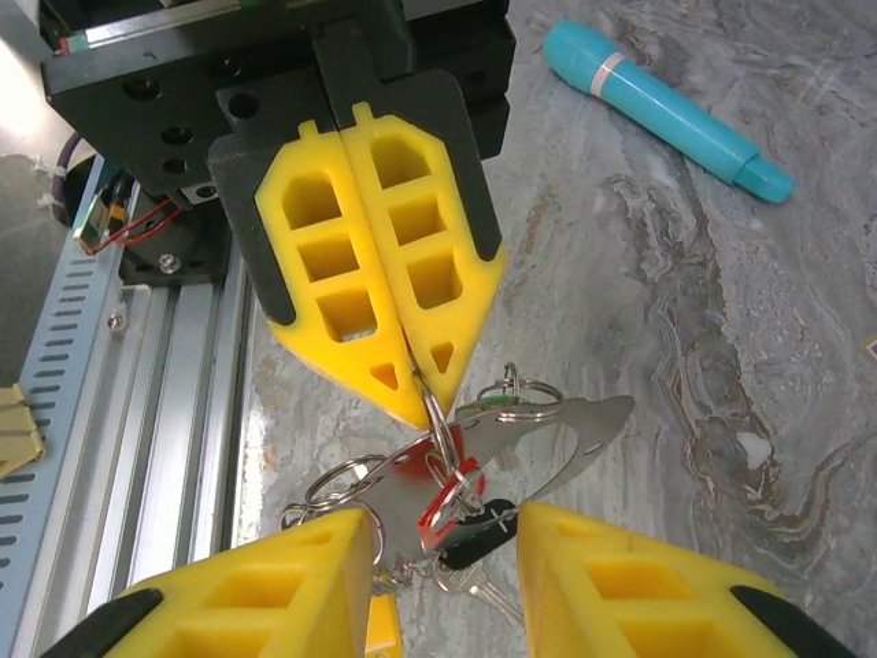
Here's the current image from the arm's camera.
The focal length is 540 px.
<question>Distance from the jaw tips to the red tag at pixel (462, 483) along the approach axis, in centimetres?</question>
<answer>2.3 cm</answer>
